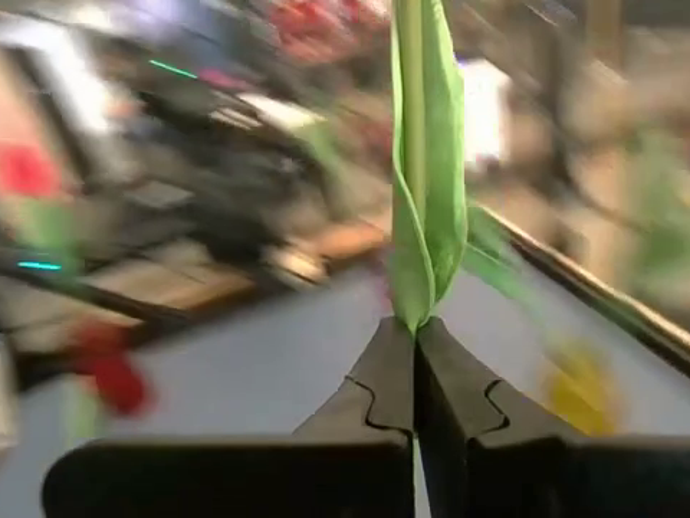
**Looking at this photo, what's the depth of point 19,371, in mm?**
about 676 millimeters

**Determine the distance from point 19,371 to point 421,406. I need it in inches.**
about 30.4 inches

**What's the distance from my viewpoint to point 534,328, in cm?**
about 52.0 centimeters

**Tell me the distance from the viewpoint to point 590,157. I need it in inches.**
about 119.1 inches

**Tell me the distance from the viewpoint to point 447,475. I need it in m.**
about 0.071 meters

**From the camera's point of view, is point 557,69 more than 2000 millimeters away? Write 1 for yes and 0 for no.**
1

